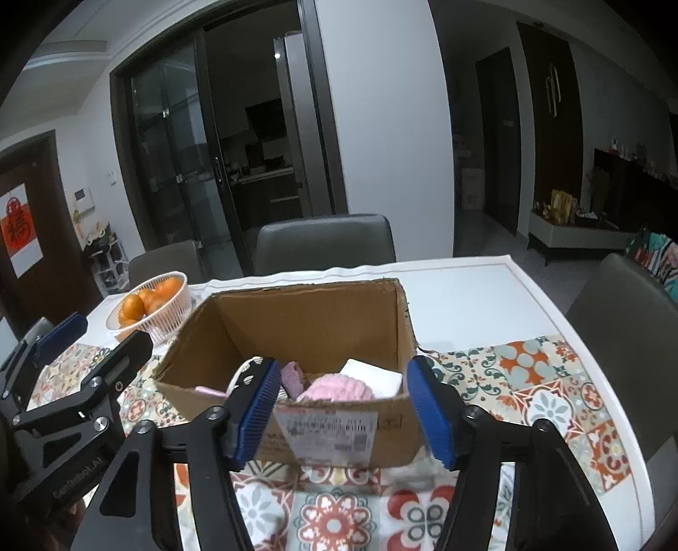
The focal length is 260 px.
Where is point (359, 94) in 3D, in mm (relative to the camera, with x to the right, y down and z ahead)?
(81, -972, 1015)

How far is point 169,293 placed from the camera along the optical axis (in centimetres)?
52.6

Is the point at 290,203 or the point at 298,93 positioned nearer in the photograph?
the point at 298,93

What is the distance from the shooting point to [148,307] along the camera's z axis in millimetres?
511

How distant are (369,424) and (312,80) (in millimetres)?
1466

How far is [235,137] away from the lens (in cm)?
296.8

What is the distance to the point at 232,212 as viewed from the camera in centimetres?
150.9

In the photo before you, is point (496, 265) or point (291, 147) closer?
point (496, 265)

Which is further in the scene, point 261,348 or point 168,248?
point 168,248

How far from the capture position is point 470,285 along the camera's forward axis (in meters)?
0.499

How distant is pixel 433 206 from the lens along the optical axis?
1.308m

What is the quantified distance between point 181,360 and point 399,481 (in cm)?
26.3

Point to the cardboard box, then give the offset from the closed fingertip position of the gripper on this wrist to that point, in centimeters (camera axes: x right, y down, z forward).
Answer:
[305,326], offset (-4.6, 0.6, 18.3)

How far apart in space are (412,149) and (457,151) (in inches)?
93.98

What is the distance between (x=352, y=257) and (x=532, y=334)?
44.3 cm

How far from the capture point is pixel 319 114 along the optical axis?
1098mm

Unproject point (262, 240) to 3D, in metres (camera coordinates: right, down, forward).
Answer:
(-0.219, -0.142, 0.682)

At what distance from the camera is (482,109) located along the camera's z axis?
2.343 meters
